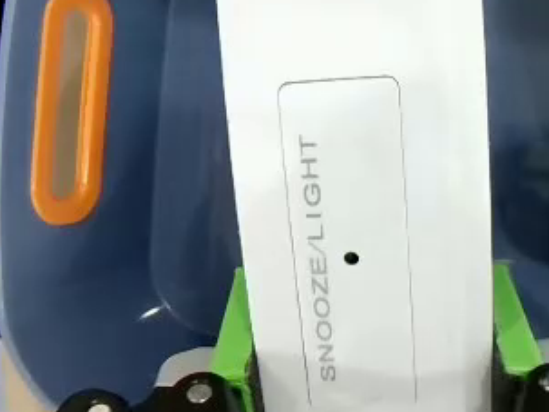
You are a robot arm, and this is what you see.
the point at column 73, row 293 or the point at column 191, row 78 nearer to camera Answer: point at column 73, row 293
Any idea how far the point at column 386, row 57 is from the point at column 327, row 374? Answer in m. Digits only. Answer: 0.060
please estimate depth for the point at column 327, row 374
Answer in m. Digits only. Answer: 0.123
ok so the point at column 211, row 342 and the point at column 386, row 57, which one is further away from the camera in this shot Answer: point at column 211, row 342
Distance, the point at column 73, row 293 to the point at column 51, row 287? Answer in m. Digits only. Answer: 0.010
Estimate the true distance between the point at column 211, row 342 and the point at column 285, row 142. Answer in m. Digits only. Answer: 0.171
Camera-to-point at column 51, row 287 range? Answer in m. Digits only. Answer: 0.215
